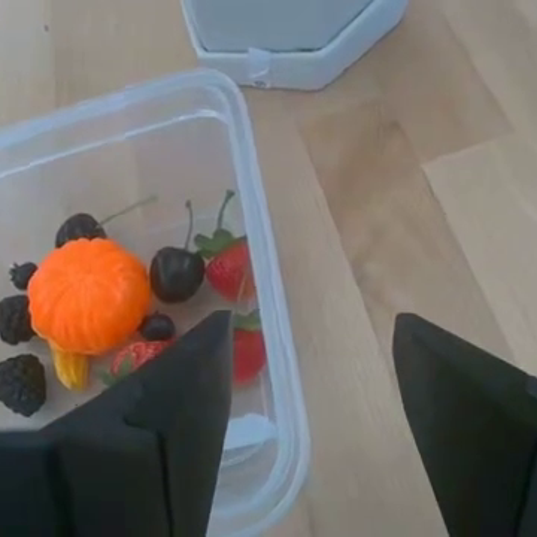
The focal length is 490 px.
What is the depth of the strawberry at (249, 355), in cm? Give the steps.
Real size: about 2.7 cm
Endpoints: (249, 313), (249, 382)
Size in the image = 382 - 313 = 69 px
Distance from the camera = focal length * real size / size in the image = 490 * 2.7 / 69 = 19.2 cm
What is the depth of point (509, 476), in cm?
6.6
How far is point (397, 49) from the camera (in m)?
0.261
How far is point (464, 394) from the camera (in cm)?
7.6
